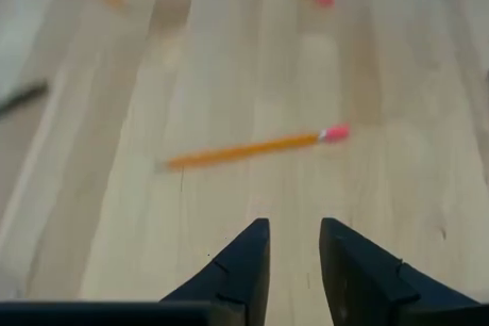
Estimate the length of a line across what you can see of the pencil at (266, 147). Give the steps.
Actual size ≈ 19.4 cm
Edges: (164, 166), (348, 132)
Size in pixels = √((348 - 164)² + (166 - 132)²) = 187 px
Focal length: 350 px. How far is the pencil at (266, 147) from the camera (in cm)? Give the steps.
Depth = focal length · actual size / size in pixels = 350 · 19.4 / 187 = 36.3 cm
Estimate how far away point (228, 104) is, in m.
0.385
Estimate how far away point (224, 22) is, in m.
0.438
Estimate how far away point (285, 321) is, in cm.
29.2
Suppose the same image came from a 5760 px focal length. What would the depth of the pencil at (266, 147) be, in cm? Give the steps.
Depth = focal length · actual size / size in pixels = 5760 · 19.4 / 187 = 597.6 cm
